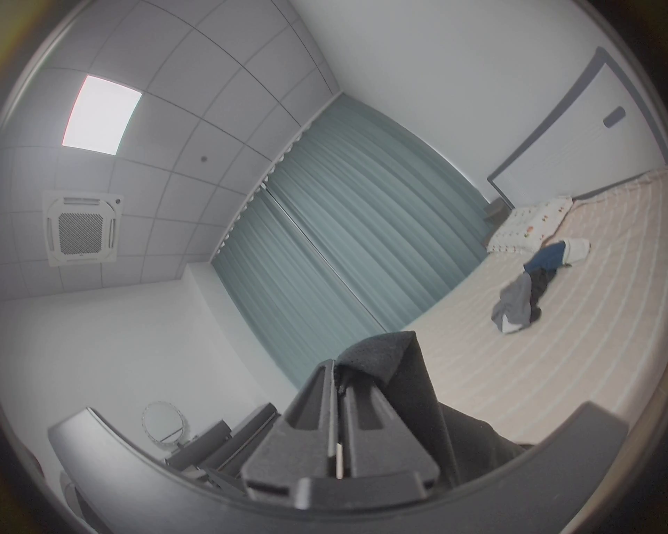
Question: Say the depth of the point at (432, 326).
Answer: Around 1.085 m.

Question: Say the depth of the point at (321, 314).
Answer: Around 2.080 m.

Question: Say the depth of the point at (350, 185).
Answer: Around 1.867 m.

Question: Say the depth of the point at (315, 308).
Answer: Around 2.107 m.

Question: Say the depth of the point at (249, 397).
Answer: Around 2.018 m.

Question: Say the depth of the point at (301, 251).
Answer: Around 2.126 m.

